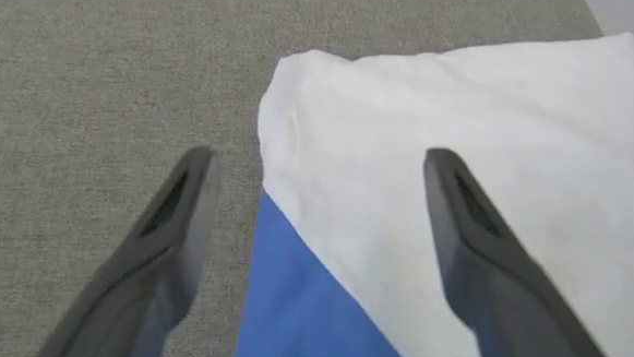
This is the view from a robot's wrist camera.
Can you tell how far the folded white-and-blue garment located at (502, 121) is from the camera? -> Roughly 0.212 metres.
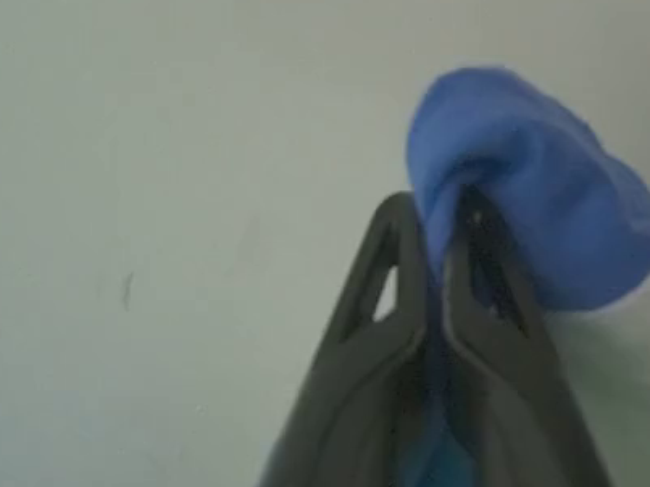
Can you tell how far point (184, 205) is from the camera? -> Roughly 0.296 metres.
